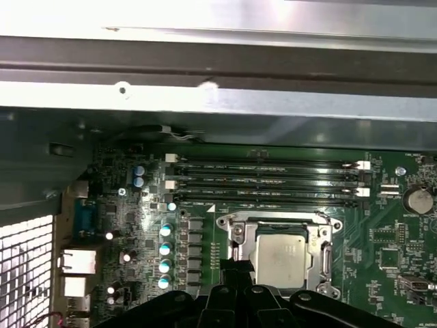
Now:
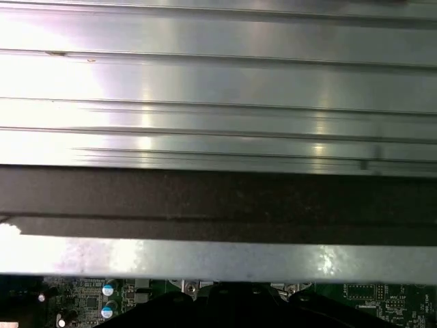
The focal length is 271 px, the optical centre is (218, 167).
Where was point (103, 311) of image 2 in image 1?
[160, 249]
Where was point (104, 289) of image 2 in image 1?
[161, 230]
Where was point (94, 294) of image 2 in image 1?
[151, 237]
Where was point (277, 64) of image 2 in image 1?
[308, 39]
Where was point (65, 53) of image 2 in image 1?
[120, 28]
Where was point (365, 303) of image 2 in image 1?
[388, 246]
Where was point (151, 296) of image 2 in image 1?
[201, 238]
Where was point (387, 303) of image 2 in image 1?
[407, 246]
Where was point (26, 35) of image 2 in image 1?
[86, 12]
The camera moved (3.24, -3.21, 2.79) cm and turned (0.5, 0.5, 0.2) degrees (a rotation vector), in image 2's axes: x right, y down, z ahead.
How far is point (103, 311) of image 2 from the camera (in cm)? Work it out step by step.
Match in image 1: (160, 249)
Lens distortion: small
Corrected for the turn = (160, 249) rotated by (-0.5, -0.5, -0.2) degrees = (158, 252)
Shift in y = 252 - 311 = -59 px
Pixels from centre = 252 - 167 = 85 px
Depth = (focal length * move down - pixels from centre * move ahead) / shift = (271 * (-3.21) - 85 * 2.79) / (-59) = (-869.91 - 237.15) / (-59) = -1107.06 / (-59) = 18.8 cm
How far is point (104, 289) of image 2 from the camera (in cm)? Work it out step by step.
Match in image 1: (161, 230)
Lens distortion: small
Corrected for the turn = (161, 230) rotated by (-0.5, -0.5, -0.2) degrees = (159, 233)
Shift in y = 233 - 289 = -56 px
Pixels from centre = 233 - 167 = 66 px
Depth = (focal length * move down - pixels from centre * move ahead) / shift = (271 * (-3.21) - 66 * 2.79) / (-56) = (-869.91 - 184.14) / (-56) = -1054.05 / (-56) = 18.8 cm
